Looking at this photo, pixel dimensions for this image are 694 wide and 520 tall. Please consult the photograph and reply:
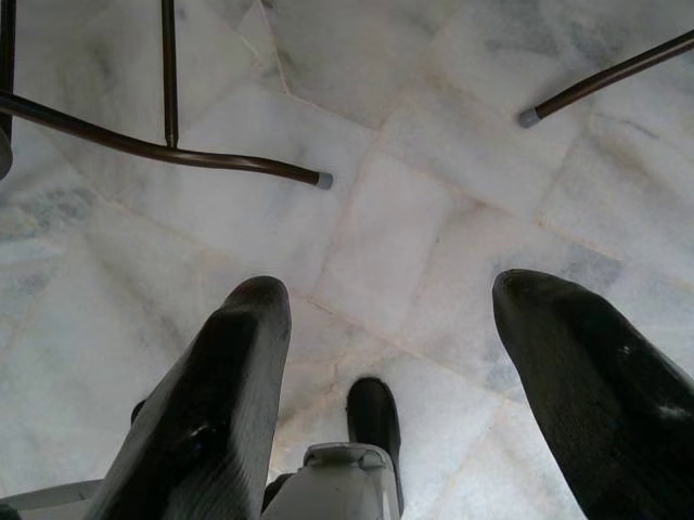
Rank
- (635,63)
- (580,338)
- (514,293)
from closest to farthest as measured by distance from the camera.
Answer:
(580,338), (514,293), (635,63)

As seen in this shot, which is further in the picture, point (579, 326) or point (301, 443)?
point (301, 443)

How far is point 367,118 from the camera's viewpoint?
2.360 feet

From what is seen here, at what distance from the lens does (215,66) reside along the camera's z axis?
77.7cm

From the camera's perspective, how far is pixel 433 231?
2.217ft

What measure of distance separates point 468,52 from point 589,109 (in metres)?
0.213

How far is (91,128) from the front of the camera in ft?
1.710

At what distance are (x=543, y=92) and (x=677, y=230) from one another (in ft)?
0.950

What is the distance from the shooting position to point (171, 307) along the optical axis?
700 mm

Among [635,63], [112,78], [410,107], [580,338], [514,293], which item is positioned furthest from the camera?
[112,78]

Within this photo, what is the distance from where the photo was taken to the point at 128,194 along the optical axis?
29.30 inches

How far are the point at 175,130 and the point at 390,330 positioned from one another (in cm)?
42.4

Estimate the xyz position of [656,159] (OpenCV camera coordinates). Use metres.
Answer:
(0.476, -0.148, 0.666)

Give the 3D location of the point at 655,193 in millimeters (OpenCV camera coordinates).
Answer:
(468, -95, 658)

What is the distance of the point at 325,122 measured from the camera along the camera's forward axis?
28.56 inches

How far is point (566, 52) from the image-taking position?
70.3 cm

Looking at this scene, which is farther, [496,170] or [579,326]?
[496,170]

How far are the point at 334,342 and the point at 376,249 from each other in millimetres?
157

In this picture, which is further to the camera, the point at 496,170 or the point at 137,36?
the point at 137,36

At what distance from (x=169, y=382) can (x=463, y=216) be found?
65.1 cm

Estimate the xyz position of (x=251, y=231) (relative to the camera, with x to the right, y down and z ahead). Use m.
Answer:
(-0.155, -0.039, 0.705)

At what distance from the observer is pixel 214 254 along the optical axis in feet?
2.316

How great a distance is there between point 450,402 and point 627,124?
0.511 metres
